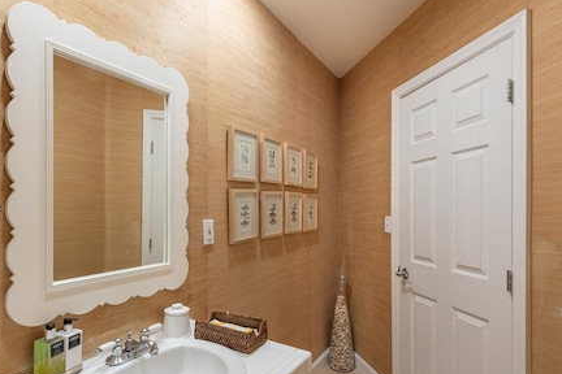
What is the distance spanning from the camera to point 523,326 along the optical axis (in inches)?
51.3

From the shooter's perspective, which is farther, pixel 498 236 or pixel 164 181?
pixel 498 236

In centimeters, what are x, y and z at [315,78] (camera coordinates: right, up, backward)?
(24, 81, -253)

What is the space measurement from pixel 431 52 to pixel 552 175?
0.96m

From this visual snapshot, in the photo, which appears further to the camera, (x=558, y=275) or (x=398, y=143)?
(x=398, y=143)

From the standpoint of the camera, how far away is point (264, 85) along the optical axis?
1.87 m

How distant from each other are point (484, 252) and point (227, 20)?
1.62 metres

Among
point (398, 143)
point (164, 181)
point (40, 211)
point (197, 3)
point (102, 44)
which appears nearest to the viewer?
point (40, 211)

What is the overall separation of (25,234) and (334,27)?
2.08 meters

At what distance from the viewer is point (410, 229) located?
6.51 feet

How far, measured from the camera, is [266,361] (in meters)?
0.97

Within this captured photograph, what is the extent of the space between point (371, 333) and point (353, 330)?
25 centimetres

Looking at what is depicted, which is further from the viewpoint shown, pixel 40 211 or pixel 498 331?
pixel 498 331

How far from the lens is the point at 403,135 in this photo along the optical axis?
209 cm

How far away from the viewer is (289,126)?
2119 millimetres

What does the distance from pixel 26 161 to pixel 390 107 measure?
2.04m

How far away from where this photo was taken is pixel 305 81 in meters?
2.36

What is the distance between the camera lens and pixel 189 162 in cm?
132

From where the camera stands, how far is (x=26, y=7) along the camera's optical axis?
82cm

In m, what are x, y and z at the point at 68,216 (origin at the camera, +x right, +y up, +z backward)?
(-0.64, -0.09, -0.89)

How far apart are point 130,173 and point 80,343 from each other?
0.56 meters

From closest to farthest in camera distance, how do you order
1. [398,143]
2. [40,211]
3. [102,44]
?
[40,211]
[102,44]
[398,143]

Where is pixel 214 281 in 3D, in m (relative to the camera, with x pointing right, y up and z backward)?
(-0.32, -0.44, -1.42)
